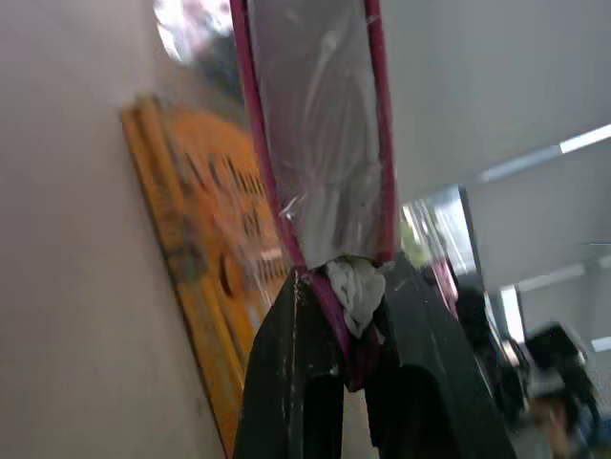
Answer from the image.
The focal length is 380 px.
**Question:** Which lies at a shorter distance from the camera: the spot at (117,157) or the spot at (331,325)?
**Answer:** the spot at (331,325)

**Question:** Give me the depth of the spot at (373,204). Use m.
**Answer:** 0.071 meters

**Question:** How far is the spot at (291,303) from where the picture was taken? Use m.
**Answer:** 0.069 meters

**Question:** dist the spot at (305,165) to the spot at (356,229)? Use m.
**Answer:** 0.016 meters

